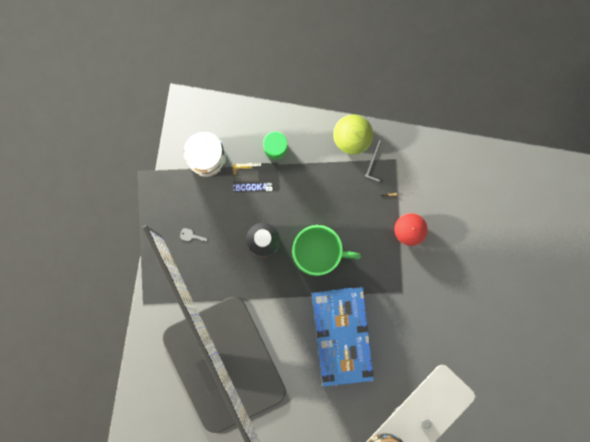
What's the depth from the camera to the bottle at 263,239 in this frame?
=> Roughly 2.83 meters from the viewpoint.
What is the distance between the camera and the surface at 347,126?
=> The depth is 2.94 meters.
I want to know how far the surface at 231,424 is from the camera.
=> About 2.96 meters from the camera.
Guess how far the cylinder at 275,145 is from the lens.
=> I'd estimate 2.91 meters.
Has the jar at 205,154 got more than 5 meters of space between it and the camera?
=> No.
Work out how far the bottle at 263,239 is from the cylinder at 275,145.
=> I get 0.19 meters.
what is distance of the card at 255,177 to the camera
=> The camera is 3.00 meters from the card at 255,177.
